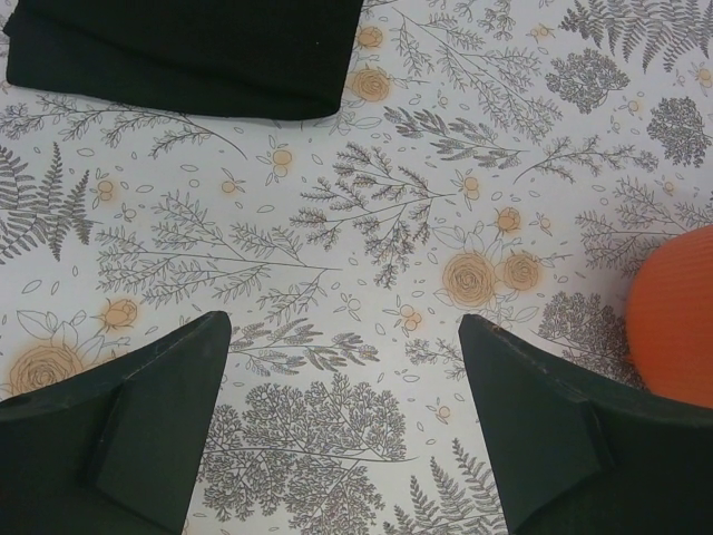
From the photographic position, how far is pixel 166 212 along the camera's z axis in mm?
288

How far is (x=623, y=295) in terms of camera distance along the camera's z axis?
32.8 cm

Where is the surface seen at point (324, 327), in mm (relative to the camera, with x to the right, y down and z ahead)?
(-15, 37, 291)

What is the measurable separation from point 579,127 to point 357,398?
27.3 cm

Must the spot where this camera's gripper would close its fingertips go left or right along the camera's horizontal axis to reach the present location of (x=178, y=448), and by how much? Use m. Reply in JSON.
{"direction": "left", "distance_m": 0.041}

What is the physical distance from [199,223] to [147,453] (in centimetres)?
21.7

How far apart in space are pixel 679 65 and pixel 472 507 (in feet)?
1.303

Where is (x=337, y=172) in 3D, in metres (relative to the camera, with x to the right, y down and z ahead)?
(-0.008, -0.070, 0.309)

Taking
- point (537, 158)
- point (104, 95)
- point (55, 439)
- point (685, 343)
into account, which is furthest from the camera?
point (537, 158)

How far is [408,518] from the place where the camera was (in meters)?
0.280

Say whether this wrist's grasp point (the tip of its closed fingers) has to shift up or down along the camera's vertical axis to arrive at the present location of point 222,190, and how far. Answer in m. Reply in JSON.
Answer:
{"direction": "up", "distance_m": 0.073}

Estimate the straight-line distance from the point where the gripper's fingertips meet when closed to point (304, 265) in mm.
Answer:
150

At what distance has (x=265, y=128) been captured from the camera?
30.6 cm

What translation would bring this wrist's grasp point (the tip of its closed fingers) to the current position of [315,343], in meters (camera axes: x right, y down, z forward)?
(-0.020, 0.030, 0.139)

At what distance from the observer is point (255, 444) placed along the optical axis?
0.274 metres

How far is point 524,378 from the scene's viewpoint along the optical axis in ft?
0.321

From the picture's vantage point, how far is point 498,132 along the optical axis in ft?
1.093

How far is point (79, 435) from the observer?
6.9 cm

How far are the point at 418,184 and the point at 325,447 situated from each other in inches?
7.52

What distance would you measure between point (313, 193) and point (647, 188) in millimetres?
267

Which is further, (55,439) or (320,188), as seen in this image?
(320,188)

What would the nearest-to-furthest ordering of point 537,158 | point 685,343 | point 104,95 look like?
point 685,343 < point 104,95 < point 537,158

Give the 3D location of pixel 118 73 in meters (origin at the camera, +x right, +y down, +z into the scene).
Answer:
(-0.152, -0.132, 0.287)

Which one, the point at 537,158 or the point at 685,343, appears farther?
the point at 537,158

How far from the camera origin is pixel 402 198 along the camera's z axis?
313mm

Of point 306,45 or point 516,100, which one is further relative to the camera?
point 516,100

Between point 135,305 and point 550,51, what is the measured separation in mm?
369
